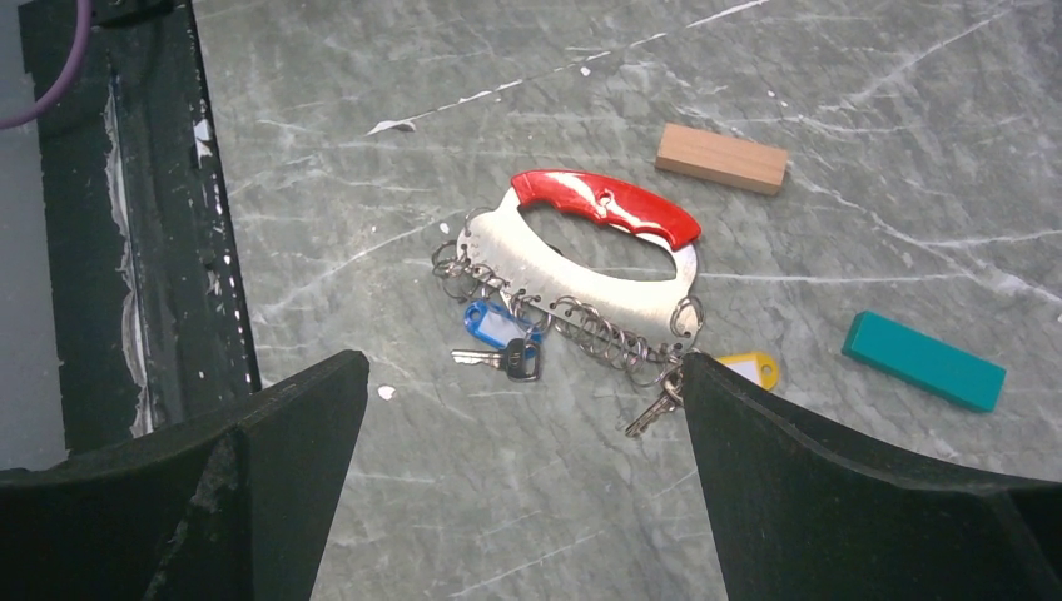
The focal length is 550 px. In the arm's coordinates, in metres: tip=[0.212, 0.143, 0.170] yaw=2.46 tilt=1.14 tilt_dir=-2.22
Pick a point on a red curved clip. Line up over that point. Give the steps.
Red curved clip: at (610, 200)
Where the gripper would land: (554, 409)
Gap right in the picture ≈ 0.036 m
Gap up in the picture ≈ 0.123 m
Picture right, in the arm's axes = (cos(yaw), sin(yaw)) = (cos(2.46), sin(2.46)) = (-0.777, 0.630)
Picture up, in the arm's axes = (-sin(yaw), cos(yaw)) = (-0.630, -0.777)
Move = gap right × picture right + gap up × picture up = 0.036 × (-0.777, 0.630) + 0.123 × (-0.630, -0.777) = (-0.105, -0.073) m
Goal = tip + move = (0.212, 0.143) + (-0.105, -0.073) = (0.107, 0.070) m
Length of the move = √((-0.105)² + (-0.073)²) = 0.128 m
Already lined up (within 0.02 m)? 0.128 ≥ 0.02, so no
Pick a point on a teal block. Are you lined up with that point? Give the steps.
Teal block: at (934, 366)
Where the gripper would land: (554, 409)
Gap right in the picture ≈ 0.204 m
Gap up in the picture ≈ 0.020 m
Picture right, in the arm's axes = (cos(yaw), sin(yaw)) = (cos(2.46), sin(2.46)) = (-0.777, 0.630)
Picture up, in the arm's axes = (-sin(yaw), cos(yaw)) = (-0.630, -0.777)
Move = gap right × picture right + gap up × picture up = 0.204 × (-0.777, 0.630) + 0.020 × (-0.630, -0.777) = (-0.171, 0.113) m
Goal = tip + move = (0.212, 0.143) + (-0.171, 0.113) = (0.041, 0.256) m
Length of the move = √((-0.171)² + 0.113²) = 0.205 m
Lined up (within 0.02 m)? 0.205 ≥ 0.02, so no
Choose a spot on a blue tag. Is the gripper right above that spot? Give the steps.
Blue tag: at (492, 324)
Where the gripper would land: (554, 409)
Gap right in the picture ≈ -0.036 m
Gap up in the picture ≈ 0.049 m
Picture right, in the arm's axes = (cos(yaw), sin(yaw)) = (cos(2.46), sin(2.46)) = (-0.777, 0.630)
Picture up, in the arm's axes = (-sin(yaw), cos(yaw)) = (-0.630, -0.777)
Move = gap right × picture right + gap up × picture up = -0.036 × (-0.777, 0.630) + 0.049 × (-0.630, -0.777) = (-0.003, -0.061) m
Goal = tip + move = (0.212, 0.143) + (-0.003, -0.061) = (0.209, 0.082) m
Length of the move = √((-0.003)² + (-0.061)²) = 0.061 m
Lined up (within 0.02 m)? 0.061 ≥ 0.02, so no
